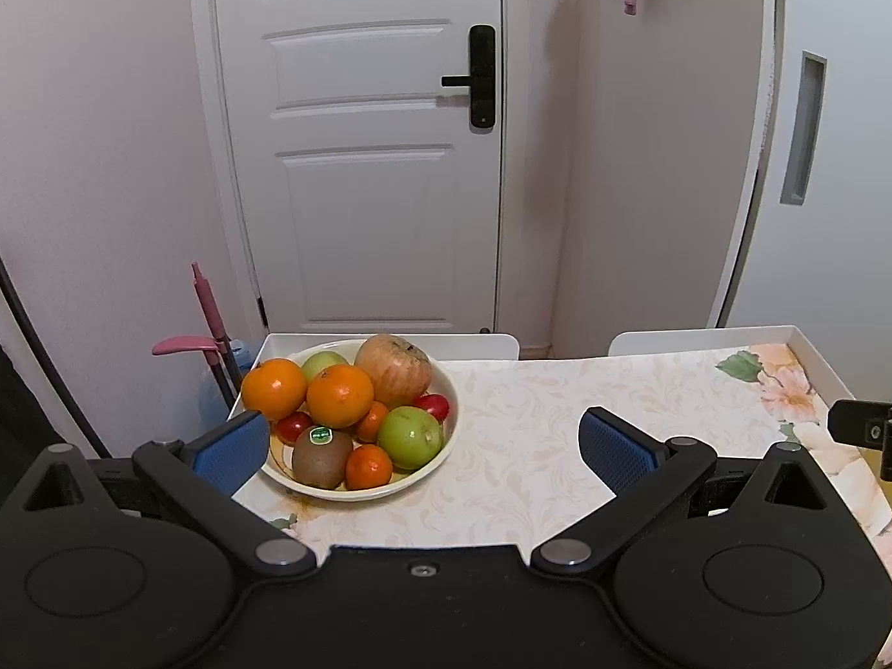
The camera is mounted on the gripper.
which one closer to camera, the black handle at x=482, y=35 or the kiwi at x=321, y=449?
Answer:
It's the kiwi.
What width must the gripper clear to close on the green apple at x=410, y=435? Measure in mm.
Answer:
Around 50 millimetres, I'd say.
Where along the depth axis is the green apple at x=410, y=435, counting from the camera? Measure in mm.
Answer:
Its depth is about 371 millimetres.
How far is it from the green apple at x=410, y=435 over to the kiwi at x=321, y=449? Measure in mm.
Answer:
Just about 73 millimetres.
